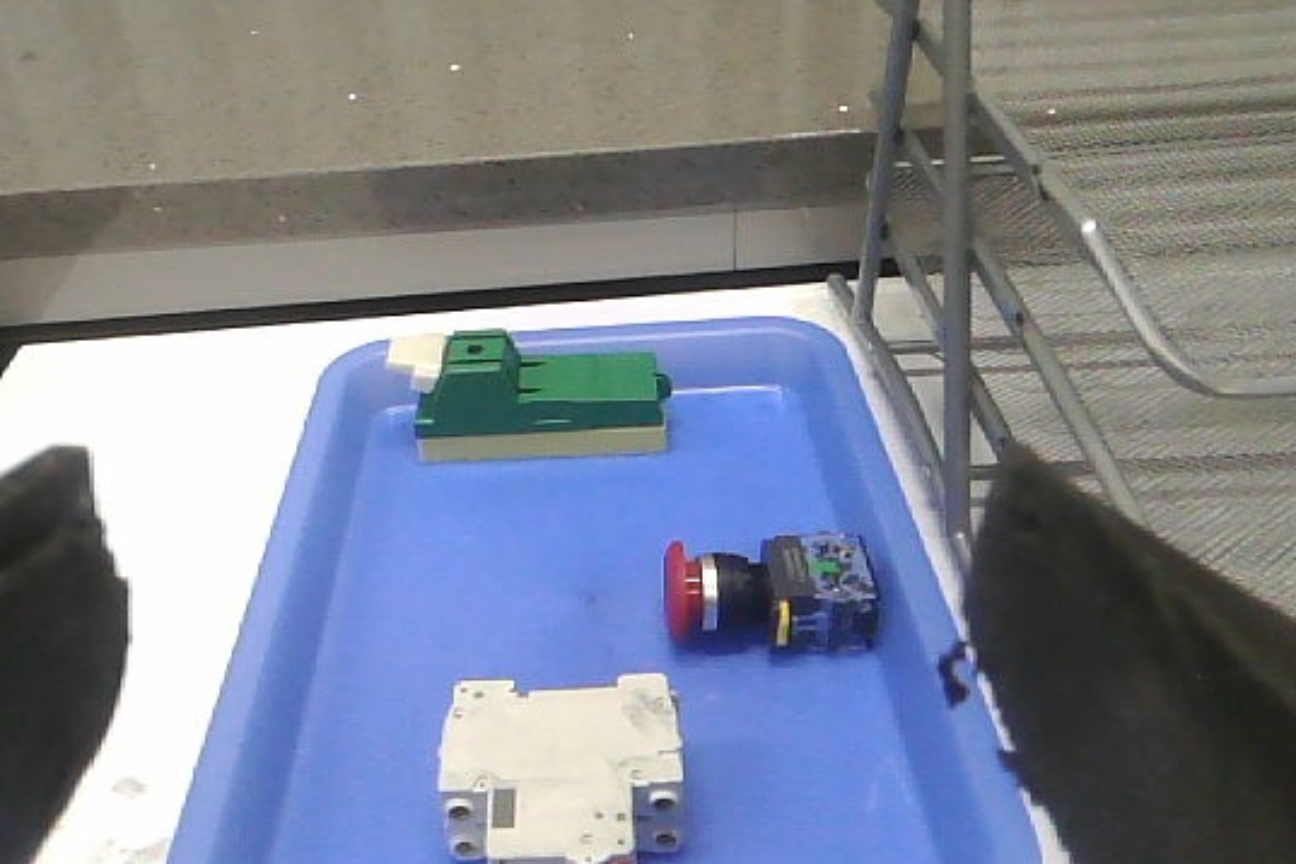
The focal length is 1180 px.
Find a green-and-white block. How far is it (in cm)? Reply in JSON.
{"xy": [539, 406], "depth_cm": 54.5}
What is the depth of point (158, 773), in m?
0.42
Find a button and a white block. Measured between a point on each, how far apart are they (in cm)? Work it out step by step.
Button: pixel (775, 592), depth ≈ 43.3 cm
White block: pixel (556, 768), depth ≈ 36.8 cm
Offset across the image ≈ 8.8 cm
Depth offset = 43.3 - 36.8 = 6.5 cm
Total distance = sqrt(offset across the image^2 + depth offset^2) = sqrt(8.8^2 + 6.5^2) = 10.9 cm
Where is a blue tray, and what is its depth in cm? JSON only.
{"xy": [370, 715], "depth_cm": 43.3}
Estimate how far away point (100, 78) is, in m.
0.80
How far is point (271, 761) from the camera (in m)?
0.40
